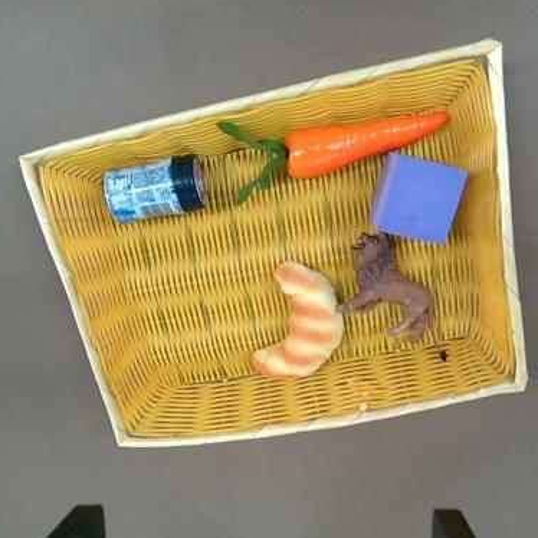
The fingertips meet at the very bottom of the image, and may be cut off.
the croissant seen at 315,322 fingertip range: 35 centimeters
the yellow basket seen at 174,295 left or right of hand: left
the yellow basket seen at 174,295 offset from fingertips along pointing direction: 39 centimeters
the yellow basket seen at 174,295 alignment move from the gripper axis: 12 centimeters to the left / 4 centimeters up
